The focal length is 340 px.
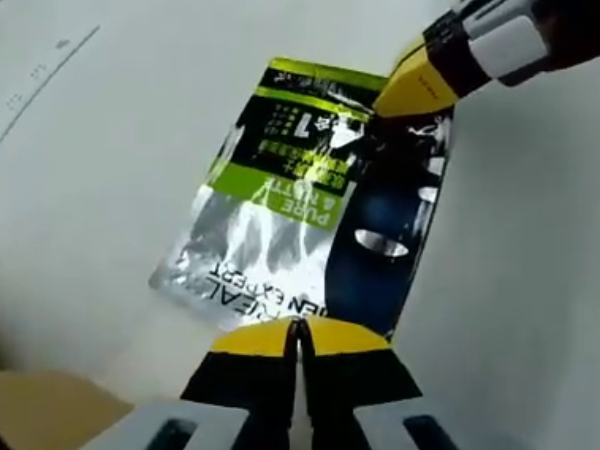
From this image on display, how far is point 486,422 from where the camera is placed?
12.2cm

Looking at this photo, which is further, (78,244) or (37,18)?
(37,18)

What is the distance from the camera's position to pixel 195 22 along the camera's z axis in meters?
0.237

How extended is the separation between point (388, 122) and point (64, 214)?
0.699 ft

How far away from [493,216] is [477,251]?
2.2 cm

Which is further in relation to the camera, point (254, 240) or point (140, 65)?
point (140, 65)

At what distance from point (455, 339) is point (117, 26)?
372mm

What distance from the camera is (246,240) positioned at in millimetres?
166

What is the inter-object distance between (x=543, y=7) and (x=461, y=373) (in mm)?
157

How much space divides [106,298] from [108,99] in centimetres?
15.1

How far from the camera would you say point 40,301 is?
16.0cm

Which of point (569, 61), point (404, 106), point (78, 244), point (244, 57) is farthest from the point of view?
point (244, 57)

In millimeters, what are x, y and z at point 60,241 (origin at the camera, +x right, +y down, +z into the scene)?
(-150, 17, 173)

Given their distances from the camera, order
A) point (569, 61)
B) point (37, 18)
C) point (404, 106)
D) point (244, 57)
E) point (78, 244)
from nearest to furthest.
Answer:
1. point (569, 61)
2. point (404, 106)
3. point (78, 244)
4. point (244, 57)
5. point (37, 18)

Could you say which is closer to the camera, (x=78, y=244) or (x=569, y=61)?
(x=569, y=61)

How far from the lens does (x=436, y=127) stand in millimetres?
179

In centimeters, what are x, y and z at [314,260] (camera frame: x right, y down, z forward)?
(0.7, 1.7, 15.9)

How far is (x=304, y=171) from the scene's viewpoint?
0.578 ft

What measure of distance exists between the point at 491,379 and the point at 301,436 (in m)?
0.091

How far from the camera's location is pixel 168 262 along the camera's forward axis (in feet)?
0.539

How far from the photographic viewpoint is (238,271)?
0.161 meters

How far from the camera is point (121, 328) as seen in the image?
0.153 metres

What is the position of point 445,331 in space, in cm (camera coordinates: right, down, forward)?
(6.7, 5.2, 14.1)
